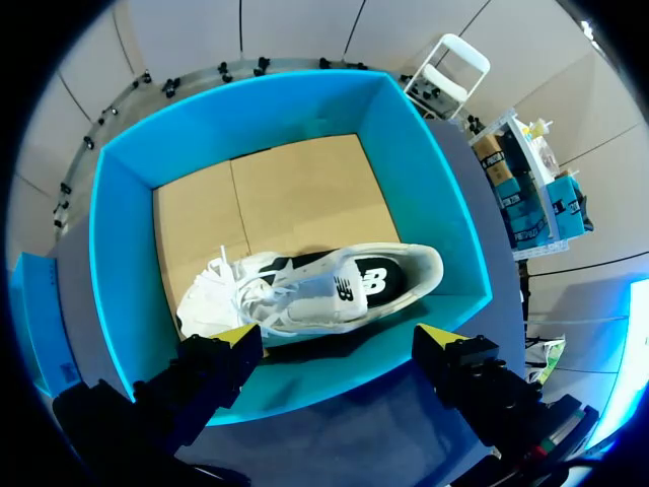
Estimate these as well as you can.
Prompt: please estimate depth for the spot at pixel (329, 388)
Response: 132 mm

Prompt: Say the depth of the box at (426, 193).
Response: 233 mm

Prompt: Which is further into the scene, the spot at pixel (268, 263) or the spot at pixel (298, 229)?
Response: The spot at pixel (298, 229)

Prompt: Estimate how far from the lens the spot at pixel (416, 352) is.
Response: 100 mm

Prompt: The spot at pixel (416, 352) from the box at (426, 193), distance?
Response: 191 mm

